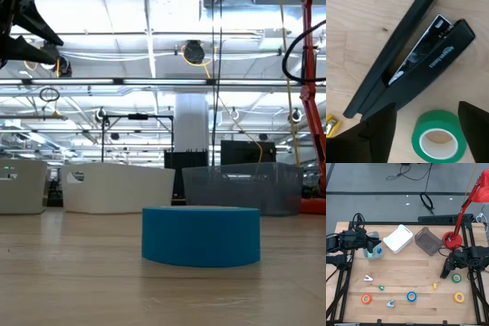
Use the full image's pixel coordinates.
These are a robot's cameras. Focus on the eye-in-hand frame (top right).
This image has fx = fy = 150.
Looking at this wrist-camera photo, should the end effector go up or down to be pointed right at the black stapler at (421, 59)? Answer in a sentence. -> It's up.
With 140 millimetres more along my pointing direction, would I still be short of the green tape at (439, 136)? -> no
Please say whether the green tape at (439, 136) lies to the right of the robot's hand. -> yes
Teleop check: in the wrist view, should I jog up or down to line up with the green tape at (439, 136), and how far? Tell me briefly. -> Just 78 millimetres down.
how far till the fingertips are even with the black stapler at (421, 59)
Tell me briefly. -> 32 millimetres along the approach axis.
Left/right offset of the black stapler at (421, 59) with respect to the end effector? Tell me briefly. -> Should be 3 millimetres to the left.
